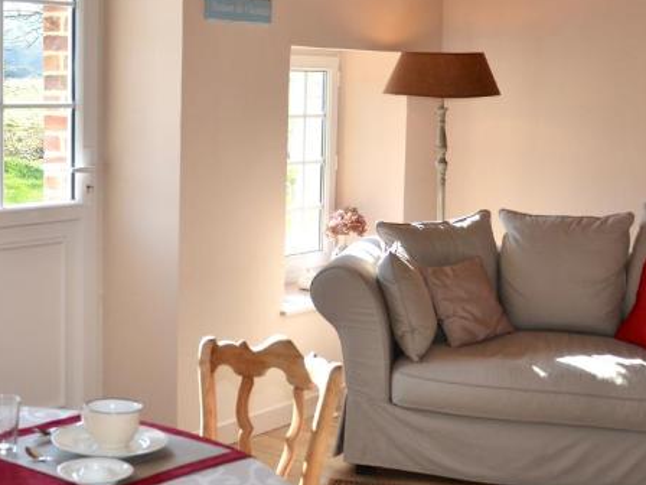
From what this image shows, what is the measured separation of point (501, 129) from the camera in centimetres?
621

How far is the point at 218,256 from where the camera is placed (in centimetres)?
508

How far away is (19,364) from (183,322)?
65 centimetres

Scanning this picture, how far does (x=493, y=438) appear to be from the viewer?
464 centimetres

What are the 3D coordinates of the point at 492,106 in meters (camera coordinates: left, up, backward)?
(-0.82, 0.66, -6.23)

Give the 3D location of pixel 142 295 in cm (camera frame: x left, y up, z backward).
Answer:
(71, -21, -495)

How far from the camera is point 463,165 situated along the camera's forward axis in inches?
249

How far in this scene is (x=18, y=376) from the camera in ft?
15.3

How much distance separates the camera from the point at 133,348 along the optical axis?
500 cm

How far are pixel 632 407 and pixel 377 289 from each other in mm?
978

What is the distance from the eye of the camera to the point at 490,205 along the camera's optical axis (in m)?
6.31

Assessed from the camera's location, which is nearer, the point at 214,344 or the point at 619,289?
the point at 214,344

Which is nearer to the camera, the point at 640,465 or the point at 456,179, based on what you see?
the point at 640,465

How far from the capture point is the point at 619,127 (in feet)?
19.2

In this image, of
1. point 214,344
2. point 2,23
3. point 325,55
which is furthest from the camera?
point 325,55

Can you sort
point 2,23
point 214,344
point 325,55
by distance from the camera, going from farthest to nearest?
1. point 325,55
2. point 2,23
3. point 214,344

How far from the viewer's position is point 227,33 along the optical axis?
195 inches

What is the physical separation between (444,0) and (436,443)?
2525 mm

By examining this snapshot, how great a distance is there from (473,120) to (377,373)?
200 centimetres

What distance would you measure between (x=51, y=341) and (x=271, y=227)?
110 cm

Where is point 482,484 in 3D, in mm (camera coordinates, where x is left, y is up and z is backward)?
(-582, -889, -4734)

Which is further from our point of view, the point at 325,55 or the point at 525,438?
the point at 325,55

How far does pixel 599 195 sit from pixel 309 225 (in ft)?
4.45
